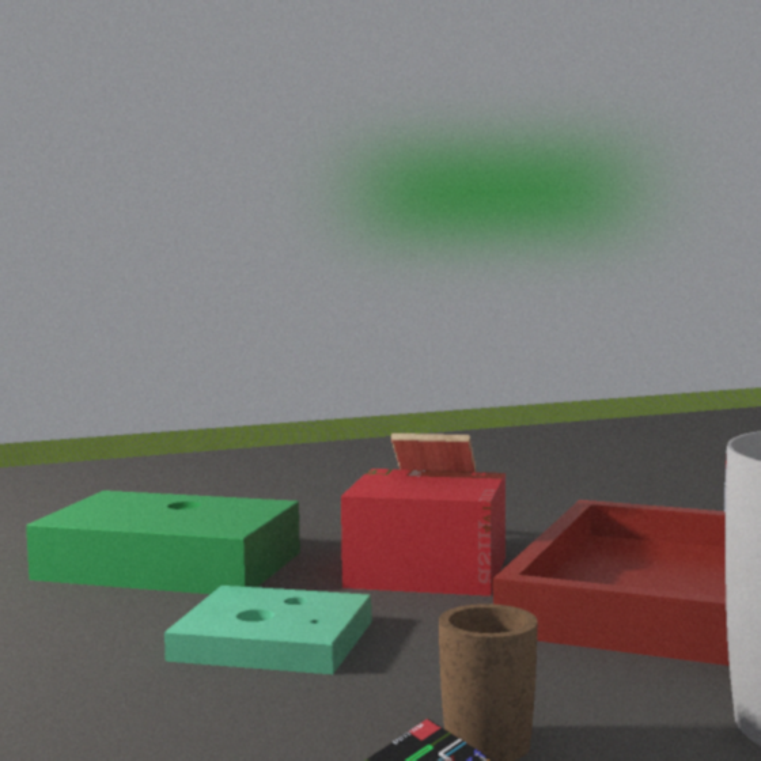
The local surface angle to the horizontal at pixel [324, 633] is 0 degrees.
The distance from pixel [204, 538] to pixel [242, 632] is 10 centimetres.
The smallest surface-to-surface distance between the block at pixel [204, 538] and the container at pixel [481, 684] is 18 centimetres.
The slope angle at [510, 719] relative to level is 86 degrees.
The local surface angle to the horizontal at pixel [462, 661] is 89 degrees.
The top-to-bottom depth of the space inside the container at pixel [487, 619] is 4 centimetres.
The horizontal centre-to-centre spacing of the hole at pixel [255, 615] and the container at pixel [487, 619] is 13 centimetres.
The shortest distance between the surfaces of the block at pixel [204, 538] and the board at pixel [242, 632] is 2 centimetres.
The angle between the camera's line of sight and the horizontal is 8 degrees.
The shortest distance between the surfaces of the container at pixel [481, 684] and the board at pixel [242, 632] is 7 centimetres.
